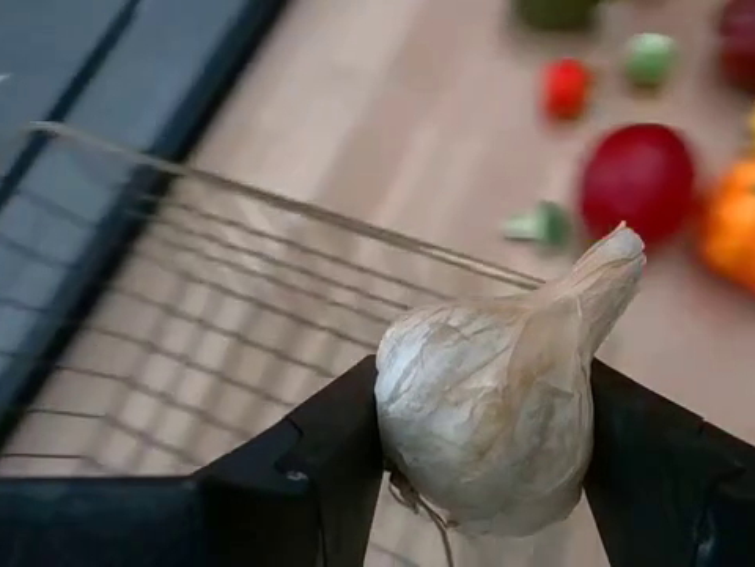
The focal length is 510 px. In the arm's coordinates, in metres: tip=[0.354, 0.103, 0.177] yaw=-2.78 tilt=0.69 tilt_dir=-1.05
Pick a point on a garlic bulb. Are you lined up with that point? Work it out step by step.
Garlic bulb: pixel (499, 392)
Where the gripper would land if lowered straight down: (484, 377)
Error right in the picture ≈ 0.004 m
Error up in the picture ≈ -0.006 m
Picture right, in the arm's axes = (cos(yaw), sin(yaw)) = (cos(-2.78), sin(-2.78)) = (-0.935, -0.354)
Picture up, in the arm's axes = (-sin(yaw), cos(yaw)) = (0.354, -0.935)
Move = error right · picture right + error up · picture up = 0.004 · (-0.935, -0.354) + (-0.006) · (0.354, -0.935) = (-0.006, 0.004) m
Goal = tip + move = (0.354, 0.103) + (-0.006, 0.004) = (0.348, 0.107) m
Length of the move = √((-0.006)² + 0.004²) = 0.007 m
Lined up (within 0.02 m)? 0.007 < 0.02, so yes
